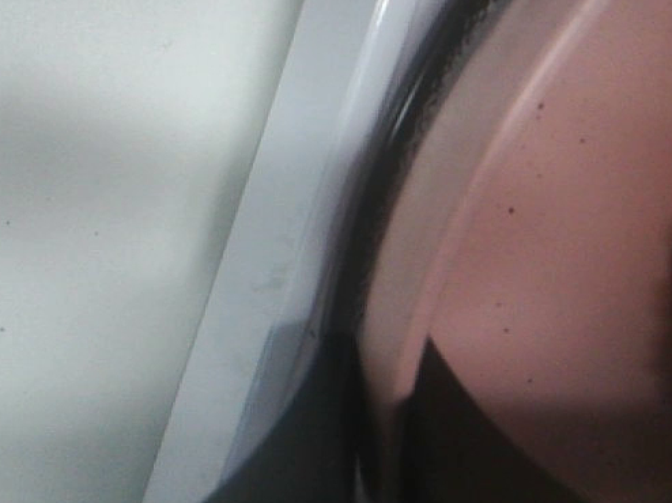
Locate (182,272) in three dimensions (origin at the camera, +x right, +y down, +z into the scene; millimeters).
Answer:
(-38, 5, 172)

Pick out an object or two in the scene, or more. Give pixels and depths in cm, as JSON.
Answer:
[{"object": "pink plate", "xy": [536, 241], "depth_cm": 12.4}]

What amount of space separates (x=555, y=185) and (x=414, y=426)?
57 mm

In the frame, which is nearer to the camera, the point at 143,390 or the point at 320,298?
the point at 320,298

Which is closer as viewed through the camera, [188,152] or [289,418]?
[289,418]

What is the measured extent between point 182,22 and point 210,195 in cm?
4.1

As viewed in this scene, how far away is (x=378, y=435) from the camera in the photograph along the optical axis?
8.8 cm

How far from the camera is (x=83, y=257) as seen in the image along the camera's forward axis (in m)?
0.159

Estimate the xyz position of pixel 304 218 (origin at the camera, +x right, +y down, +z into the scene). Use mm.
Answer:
(-6, -6, 130)

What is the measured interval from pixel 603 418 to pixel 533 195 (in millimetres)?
55

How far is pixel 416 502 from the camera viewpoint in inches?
2.87

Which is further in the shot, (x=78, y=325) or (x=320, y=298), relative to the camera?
(x=78, y=325)

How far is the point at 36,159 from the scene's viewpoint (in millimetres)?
147

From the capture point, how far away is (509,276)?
0.408 ft

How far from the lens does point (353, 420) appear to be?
9.4 cm

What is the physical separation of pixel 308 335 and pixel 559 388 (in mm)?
52

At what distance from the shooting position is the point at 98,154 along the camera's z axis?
0.153 m

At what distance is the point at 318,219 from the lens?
129mm
